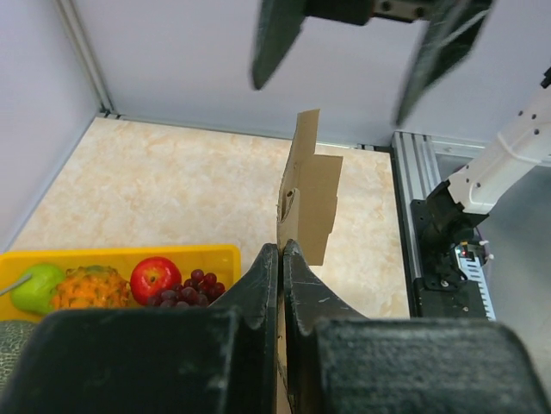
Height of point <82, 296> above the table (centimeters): 10.0
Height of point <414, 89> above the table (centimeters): 46.6
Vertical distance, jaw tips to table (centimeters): 41.7
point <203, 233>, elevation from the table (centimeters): 0.0
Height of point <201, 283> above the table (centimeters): 6.0
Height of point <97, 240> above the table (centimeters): 0.0
